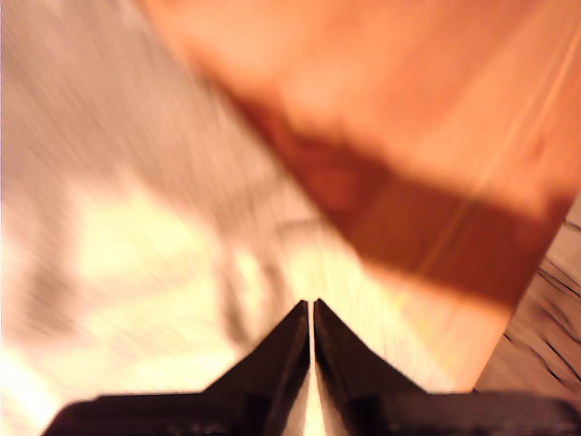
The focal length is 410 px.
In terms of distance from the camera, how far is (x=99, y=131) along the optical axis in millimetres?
192

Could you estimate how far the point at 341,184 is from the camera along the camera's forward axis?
0.214 metres

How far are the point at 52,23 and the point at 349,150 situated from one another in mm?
162

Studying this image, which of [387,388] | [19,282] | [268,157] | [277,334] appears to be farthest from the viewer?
[268,157]

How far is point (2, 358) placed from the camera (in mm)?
156

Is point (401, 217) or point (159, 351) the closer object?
point (159, 351)

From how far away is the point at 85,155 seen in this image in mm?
187

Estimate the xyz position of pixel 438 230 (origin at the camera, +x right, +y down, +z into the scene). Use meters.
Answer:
(0.073, 0.002, 0.219)

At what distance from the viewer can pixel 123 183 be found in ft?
0.614

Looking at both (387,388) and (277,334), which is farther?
(277,334)

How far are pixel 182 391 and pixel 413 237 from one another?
5.17 inches

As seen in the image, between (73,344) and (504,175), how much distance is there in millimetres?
236

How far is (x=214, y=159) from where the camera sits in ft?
0.661

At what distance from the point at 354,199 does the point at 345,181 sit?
0.43 inches

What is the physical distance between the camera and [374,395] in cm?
6.0

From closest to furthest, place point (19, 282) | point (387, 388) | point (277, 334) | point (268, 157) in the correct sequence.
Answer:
point (387, 388)
point (277, 334)
point (19, 282)
point (268, 157)

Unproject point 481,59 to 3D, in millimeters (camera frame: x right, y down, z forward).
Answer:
(118, -109, 269)

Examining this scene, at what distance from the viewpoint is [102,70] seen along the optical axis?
0.663ft

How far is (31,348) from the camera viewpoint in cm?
15.9

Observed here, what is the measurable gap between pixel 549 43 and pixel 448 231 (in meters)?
0.179

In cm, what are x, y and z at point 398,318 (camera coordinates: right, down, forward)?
(4.7, 4.4, 19.8)

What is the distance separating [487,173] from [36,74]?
241 mm

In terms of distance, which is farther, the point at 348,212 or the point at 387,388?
the point at 348,212
